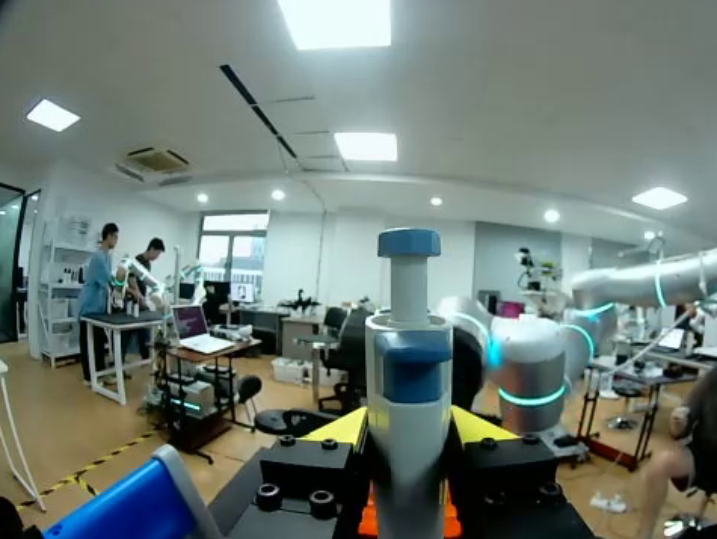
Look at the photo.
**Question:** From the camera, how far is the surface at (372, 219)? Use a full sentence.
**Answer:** In this image, the depth of the surface at (372, 219) is roughly 17.5 feet.

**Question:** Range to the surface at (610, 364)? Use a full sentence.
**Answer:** The surface at (610, 364) appears at a camera distance of 6.0 feet.

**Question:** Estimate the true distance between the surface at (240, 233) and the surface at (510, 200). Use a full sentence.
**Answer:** Measured in 3D, the distance from the surface at (240, 233) to the surface at (510, 200) is 15.1 feet.

